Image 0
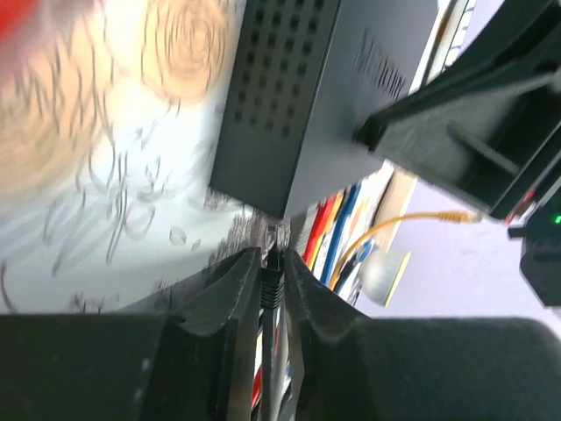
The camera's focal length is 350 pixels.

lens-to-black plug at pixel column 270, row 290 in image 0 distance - 0.13 metres
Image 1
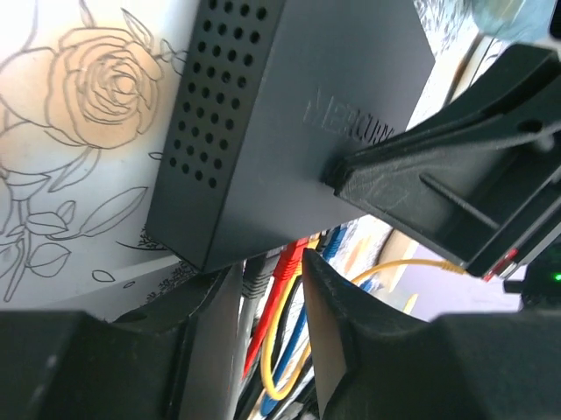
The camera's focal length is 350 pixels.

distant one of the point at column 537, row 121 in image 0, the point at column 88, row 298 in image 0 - the point at column 537, row 121 in image 0
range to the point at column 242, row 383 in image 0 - 0.08 metres
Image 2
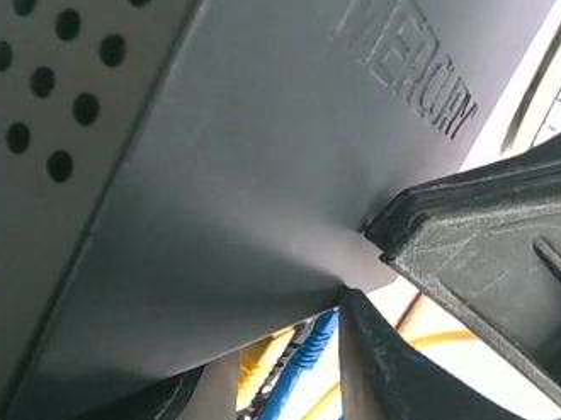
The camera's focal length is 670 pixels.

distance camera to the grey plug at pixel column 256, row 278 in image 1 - 0.14 metres
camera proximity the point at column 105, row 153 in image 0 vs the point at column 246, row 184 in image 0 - the point at column 105, row 153 in image 0
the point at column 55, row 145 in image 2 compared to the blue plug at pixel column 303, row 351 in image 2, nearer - the point at column 55, row 145 in image 2
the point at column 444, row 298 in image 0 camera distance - 0.75 metres
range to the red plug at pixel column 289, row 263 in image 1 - 0.16 metres
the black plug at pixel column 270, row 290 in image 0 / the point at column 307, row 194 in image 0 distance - 0.05 metres
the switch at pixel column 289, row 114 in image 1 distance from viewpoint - 0.09 metres
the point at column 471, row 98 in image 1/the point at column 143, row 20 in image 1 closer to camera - the point at column 143, row 20 in image 1
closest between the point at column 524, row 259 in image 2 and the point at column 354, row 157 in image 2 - the point at column 354, row 157 in image 2
